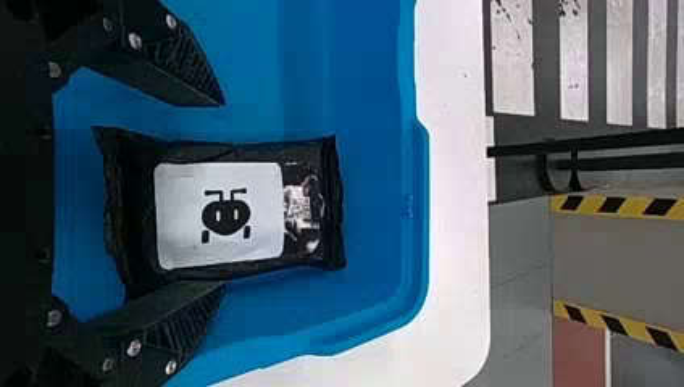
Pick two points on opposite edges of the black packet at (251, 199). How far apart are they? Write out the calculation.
True size ~ 12.9 cm
Endpoints: (105, 214), (341, 190)
Apparent size = sqrt((341 - 105)**2 + (214 - 190)**2) = 237 px
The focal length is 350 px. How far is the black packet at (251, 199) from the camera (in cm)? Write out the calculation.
Distance = focal length * true size / apparent size = 350 * 12.9 / 237 = 19.1 cm
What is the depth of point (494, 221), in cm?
169.0
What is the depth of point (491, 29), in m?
1.648
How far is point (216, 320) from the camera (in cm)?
17.8
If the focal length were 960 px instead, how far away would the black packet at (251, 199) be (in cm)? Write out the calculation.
Distance = focal length * true size / apparent size = 960 * 12.9 / 237 = 52.3 cm
